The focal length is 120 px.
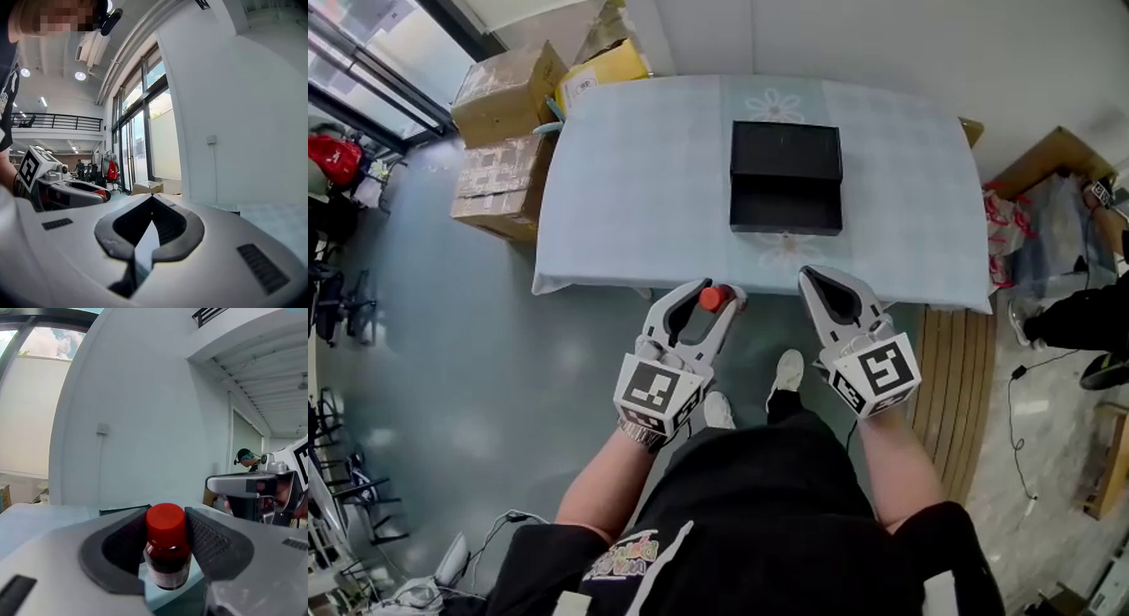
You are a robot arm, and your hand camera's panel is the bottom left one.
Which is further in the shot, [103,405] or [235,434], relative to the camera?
[235,434]

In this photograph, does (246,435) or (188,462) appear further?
(246,435)

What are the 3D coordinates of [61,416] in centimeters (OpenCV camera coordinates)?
(-66.8, -31.2, 68.3)

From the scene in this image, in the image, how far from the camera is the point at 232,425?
1.756 meters

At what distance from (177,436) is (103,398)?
0.801 meters

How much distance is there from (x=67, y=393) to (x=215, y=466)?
6.358 feet

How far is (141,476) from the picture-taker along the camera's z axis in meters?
1.057

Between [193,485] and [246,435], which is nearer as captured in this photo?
[193,485]

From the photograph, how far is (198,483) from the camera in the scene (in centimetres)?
145.9

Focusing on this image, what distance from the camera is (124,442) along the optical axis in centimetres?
95.2

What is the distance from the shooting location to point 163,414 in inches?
42.89

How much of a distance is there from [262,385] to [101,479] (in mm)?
3018

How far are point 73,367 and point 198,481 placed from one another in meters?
1.768

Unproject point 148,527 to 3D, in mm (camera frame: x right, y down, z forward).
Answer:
(-5, 52, 87)

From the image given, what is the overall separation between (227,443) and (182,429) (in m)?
1.079

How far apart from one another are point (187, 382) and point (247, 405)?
1.914 m

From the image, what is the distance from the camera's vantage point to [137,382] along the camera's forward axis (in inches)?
36.18

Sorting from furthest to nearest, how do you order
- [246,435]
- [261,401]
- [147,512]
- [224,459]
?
1. [246,435]
2. [261,401]
3. [224,459]
4. [147,512]

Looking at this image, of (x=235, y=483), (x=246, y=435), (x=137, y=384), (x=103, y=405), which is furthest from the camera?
(x=246, y=435)

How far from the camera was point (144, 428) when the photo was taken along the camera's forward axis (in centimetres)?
101.9

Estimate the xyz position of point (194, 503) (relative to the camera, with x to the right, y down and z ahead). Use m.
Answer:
(0.294, 0.315, 0.817)

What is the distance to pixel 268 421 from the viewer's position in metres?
2.730

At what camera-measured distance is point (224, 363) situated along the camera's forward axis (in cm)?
127.4
